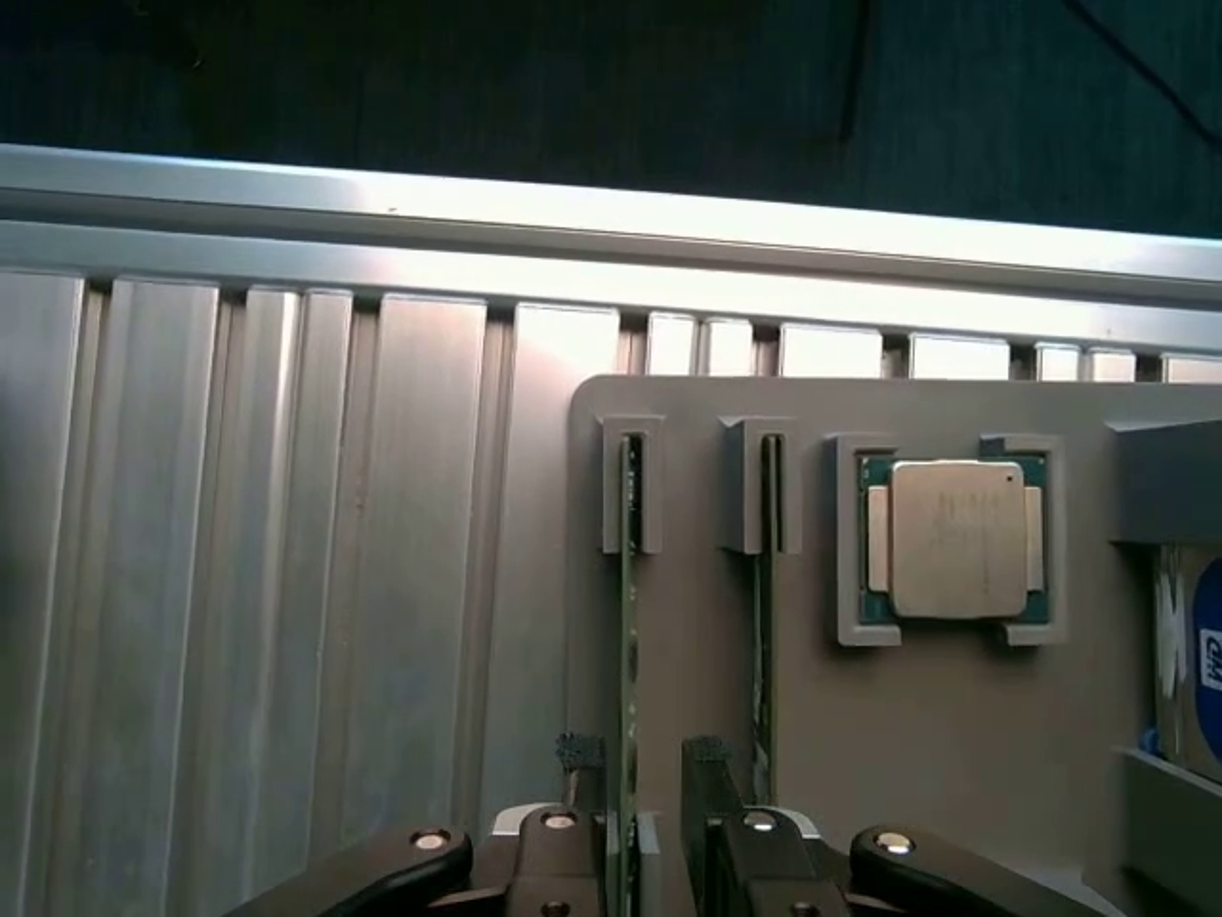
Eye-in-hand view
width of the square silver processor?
0.038 metres
